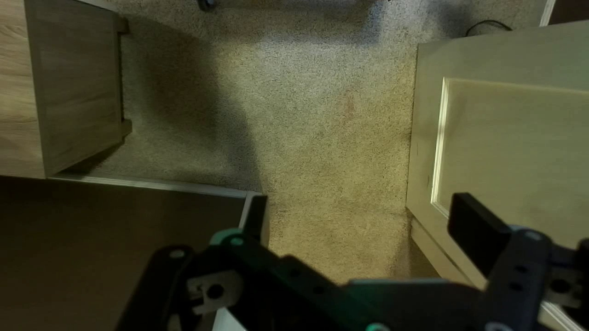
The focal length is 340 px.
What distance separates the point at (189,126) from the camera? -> 1.21m.
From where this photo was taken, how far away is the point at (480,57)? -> 0.78m.
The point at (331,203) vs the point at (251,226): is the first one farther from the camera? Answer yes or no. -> Yes.
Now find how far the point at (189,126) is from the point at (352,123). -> 0.59m.
